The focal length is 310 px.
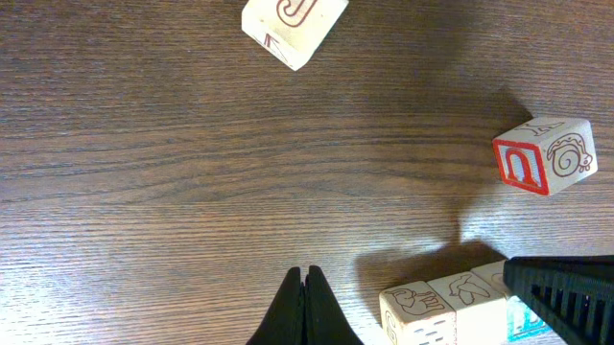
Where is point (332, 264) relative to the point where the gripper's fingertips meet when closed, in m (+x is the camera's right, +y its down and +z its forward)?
(0.015, 0.018, 0.081)

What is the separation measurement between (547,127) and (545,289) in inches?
3.26

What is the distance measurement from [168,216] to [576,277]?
0.190 m

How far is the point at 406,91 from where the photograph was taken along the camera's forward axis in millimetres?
164

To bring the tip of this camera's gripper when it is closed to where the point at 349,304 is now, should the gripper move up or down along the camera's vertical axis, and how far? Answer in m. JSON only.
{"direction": "down", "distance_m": 0.044}

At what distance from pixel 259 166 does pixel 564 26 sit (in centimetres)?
18.9

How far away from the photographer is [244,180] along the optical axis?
157 mm

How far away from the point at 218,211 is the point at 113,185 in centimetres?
5.0

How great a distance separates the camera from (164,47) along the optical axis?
13.9 cm

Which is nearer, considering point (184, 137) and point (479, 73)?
point (184, 137)

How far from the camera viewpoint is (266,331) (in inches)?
2.40

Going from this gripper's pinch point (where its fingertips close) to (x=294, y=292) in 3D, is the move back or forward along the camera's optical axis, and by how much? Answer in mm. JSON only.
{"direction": "back", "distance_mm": 19}

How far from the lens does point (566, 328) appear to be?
0.143 meters

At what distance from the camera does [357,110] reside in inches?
6.36

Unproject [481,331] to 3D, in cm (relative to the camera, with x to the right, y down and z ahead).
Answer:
(9.4, 8.6, 16.8)

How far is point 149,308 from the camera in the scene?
161mm

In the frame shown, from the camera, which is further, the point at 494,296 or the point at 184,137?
the point at 494,296

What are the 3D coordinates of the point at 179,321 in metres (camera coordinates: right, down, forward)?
(-0.068, 0.079, 0.165)

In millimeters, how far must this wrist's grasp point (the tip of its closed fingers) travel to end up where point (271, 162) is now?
76

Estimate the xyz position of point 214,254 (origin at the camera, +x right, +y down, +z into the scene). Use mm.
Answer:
(-49, 42, 162)

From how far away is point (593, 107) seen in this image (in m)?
0.190

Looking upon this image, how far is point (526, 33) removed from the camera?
0.171 m

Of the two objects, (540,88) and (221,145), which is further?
(540,88)

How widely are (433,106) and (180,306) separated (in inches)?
6.79

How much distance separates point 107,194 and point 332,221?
0.112 meters
